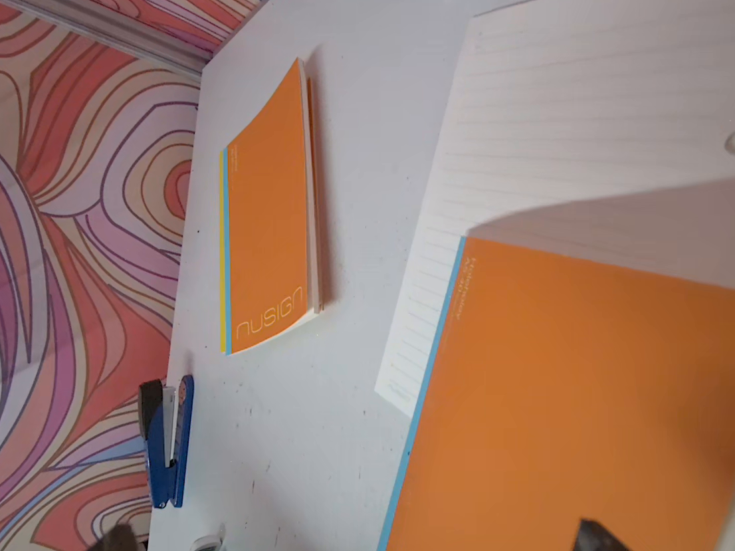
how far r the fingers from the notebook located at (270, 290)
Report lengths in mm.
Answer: 304
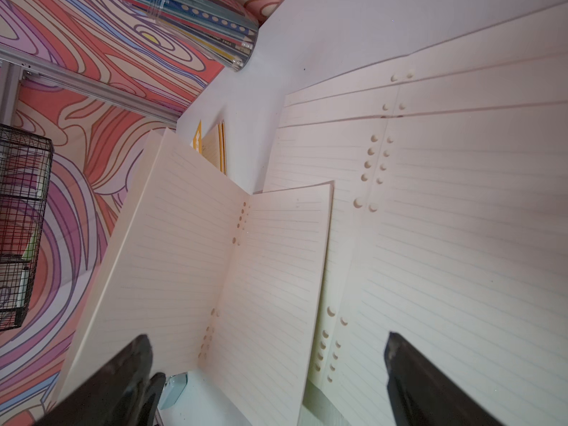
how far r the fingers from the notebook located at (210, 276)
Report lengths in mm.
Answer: 220
